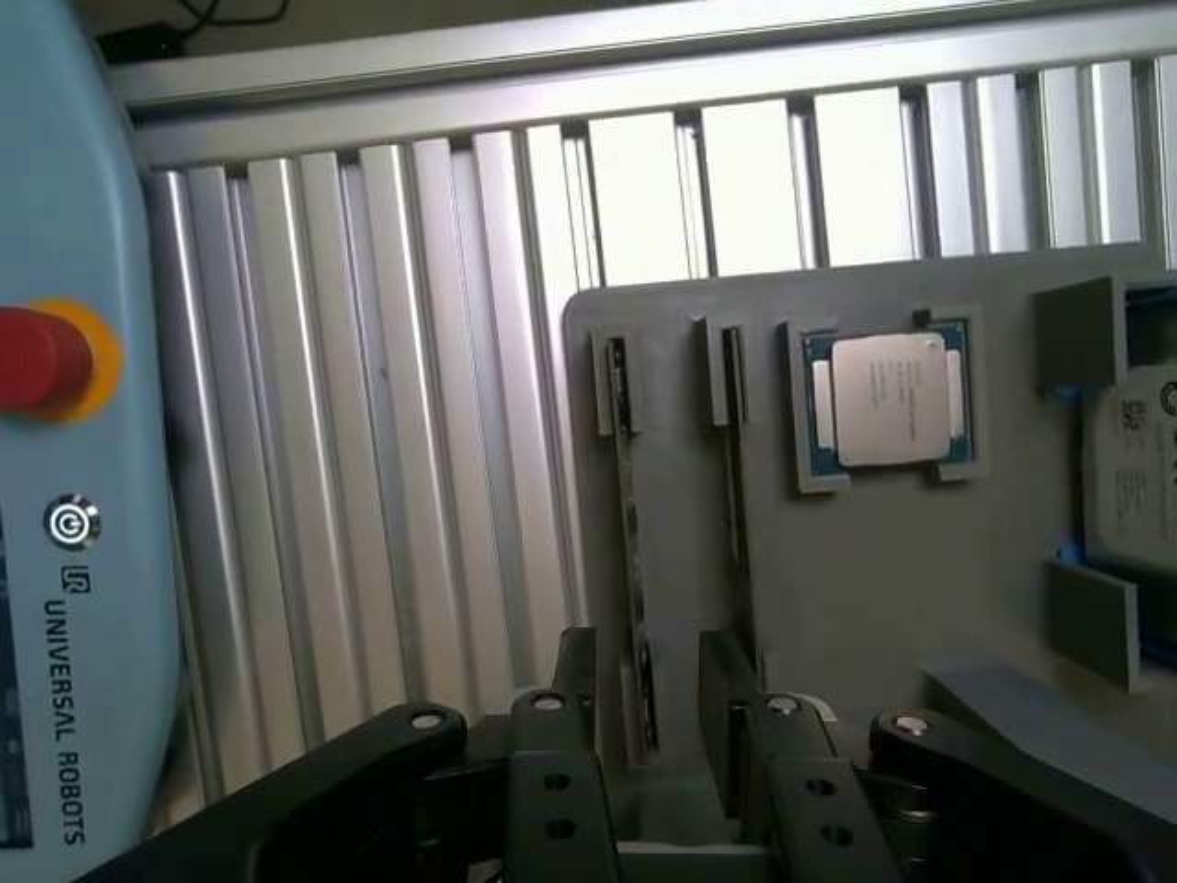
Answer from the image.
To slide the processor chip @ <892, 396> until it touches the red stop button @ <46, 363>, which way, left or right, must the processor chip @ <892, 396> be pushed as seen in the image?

left

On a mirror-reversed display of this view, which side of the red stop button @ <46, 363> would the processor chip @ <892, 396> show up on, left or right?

left

